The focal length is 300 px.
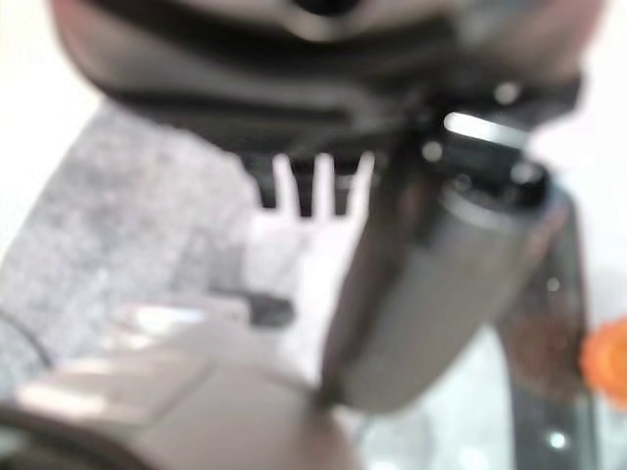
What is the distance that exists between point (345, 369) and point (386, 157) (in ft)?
0.218

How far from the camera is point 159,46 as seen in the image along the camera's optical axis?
0.038 meters

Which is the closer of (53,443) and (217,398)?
(53,443)

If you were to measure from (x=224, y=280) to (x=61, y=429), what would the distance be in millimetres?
477

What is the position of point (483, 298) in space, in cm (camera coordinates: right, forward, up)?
(3.2, 6.1, -1.1)

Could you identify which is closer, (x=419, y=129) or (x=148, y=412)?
(x=419, y=129)

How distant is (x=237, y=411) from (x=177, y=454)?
0.028 meters

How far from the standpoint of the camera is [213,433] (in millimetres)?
85

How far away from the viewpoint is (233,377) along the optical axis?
0.375 feet

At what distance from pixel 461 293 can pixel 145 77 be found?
67mm

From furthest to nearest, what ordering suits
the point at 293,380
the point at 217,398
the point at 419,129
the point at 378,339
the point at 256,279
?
the point at 256,279 → the point at 293,380 → the point at 217,398 → the point at 378,339 → the point at 419,129

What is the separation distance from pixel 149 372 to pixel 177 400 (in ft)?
0.056

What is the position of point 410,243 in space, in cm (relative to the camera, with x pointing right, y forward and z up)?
(1.7, 6.0, 0.1)

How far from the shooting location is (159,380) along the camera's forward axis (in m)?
0.099

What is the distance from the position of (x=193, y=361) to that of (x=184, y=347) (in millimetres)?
13

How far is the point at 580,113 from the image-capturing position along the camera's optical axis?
13.61 inches

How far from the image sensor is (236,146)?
0.071m

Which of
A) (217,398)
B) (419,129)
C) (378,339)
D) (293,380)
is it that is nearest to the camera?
(419,129)

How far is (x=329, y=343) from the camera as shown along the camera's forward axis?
98 millimetres

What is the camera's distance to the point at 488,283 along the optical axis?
0.058 meters

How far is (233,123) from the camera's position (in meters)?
0.056

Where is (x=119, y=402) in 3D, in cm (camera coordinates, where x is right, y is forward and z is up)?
(-5.8, 8.3, -4.4)
